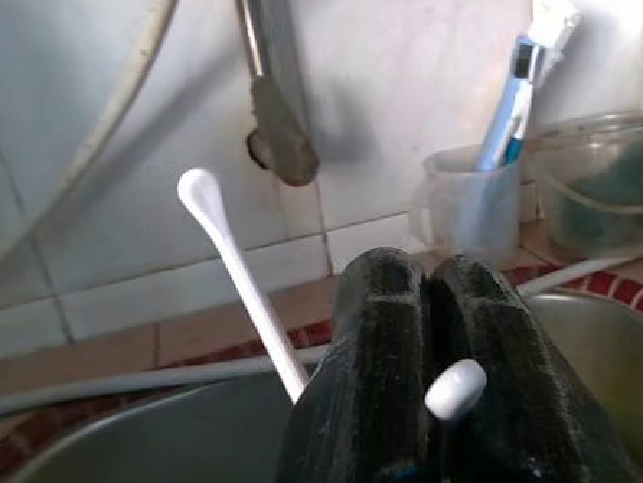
> Find the distance between the surface at (167,108) and the camera.
roughly 15.3 in
> How far does the surface at (506,225) lie from the point of view of this shot?
roughly 16.3 in
> How far off is the surface at (20,340) from whoever took this picture?
roughly 16.2 in
> Less than 10 in from the camera: is that where the surface at (38,358) is? Reply YES or NO.
NO
> How far away does the surface at (130,152) sit from the point where this was shot?
roughly 15.4 in
